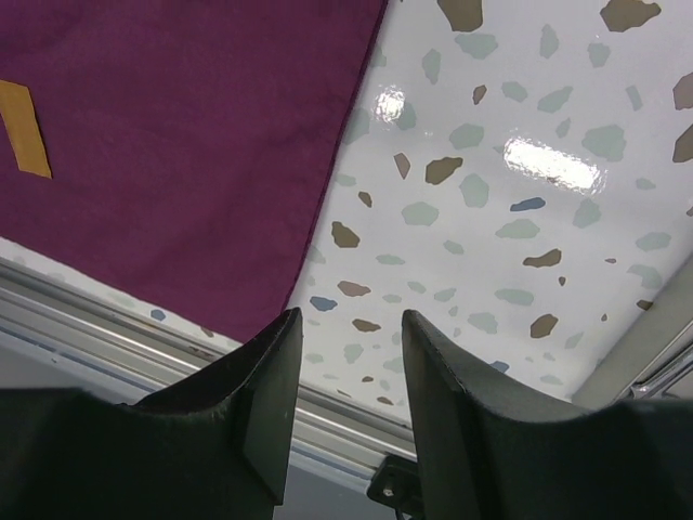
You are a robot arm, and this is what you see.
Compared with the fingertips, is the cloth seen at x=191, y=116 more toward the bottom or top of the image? top
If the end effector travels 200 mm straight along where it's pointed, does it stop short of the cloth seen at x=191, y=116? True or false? false
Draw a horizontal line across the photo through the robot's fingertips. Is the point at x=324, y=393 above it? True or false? false
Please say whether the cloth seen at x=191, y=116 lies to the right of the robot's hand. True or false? false
